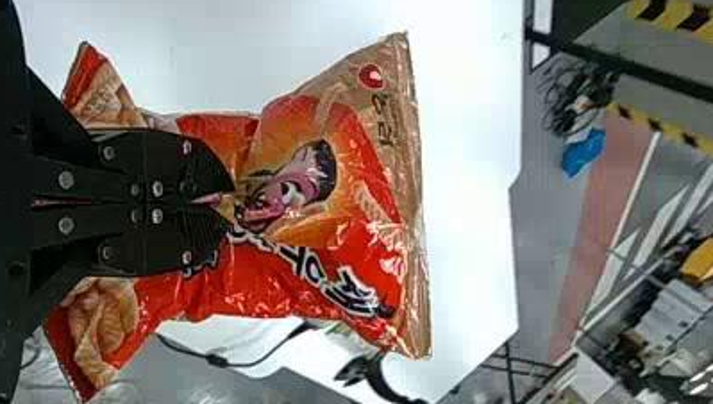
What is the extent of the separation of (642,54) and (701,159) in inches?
147.98

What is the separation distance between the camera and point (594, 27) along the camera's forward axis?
1.93 m

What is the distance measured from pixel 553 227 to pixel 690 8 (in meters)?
1.85

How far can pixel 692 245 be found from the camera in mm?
7460

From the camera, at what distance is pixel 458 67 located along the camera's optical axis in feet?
1.57

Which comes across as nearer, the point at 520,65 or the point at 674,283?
the point at 520,65

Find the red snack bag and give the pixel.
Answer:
(370,195)

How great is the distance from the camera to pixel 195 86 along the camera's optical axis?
0.33 meters

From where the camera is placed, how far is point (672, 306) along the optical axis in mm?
8285

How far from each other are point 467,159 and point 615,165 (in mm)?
3261

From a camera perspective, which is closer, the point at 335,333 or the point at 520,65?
the point at 520,65

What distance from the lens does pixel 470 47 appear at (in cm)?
47.0

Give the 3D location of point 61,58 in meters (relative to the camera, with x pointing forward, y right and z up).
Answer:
(0.265, -0.204, 0.100)

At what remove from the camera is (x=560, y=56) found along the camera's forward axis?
190.3 centimetres

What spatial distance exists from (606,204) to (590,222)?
0.22m

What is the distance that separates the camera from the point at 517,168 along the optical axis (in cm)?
70.7

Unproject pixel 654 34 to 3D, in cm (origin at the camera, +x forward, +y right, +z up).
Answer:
(200.3, 155.4, 87.2)

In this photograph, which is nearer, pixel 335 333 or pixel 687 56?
pixel 335 333
